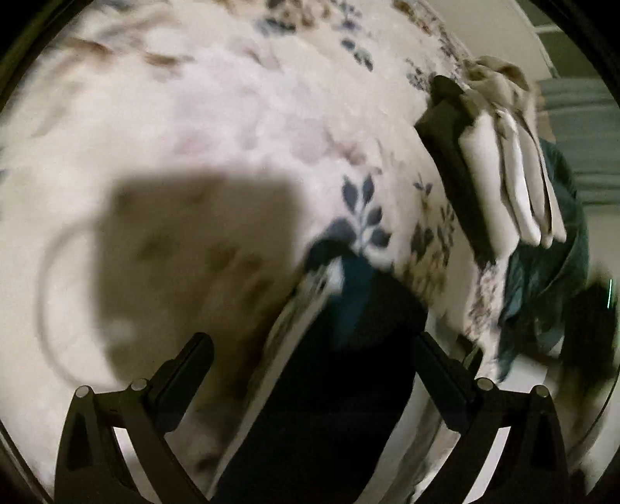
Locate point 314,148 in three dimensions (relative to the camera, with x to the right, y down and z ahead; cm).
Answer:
(0.2, -7.1, 14.2)

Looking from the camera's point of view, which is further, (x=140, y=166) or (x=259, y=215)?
(x=259, y=215)

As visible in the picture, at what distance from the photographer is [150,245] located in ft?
0.306

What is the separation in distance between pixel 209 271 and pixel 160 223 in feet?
0.114

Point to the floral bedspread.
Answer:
(232, 116)

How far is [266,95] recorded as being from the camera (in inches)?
4.71

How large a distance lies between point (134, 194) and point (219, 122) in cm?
5.8

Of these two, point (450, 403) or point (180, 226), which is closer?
point (450, 403)

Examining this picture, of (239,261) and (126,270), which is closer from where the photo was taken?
(126,270)

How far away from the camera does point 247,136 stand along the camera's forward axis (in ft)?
0.383

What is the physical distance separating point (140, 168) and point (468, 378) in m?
0.163

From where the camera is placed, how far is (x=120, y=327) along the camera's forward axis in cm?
8.4

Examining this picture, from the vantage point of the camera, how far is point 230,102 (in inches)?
4.23

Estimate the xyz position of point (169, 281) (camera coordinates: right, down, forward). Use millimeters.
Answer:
(-68, 11, 100)

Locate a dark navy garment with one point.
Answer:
(329, 387)

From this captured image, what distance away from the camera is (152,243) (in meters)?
0.094

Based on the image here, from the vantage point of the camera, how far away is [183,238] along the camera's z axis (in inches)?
4.03

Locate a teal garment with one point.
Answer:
(550, 271)

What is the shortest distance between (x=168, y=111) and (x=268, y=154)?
2.49 inches

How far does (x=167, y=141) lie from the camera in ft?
0.302
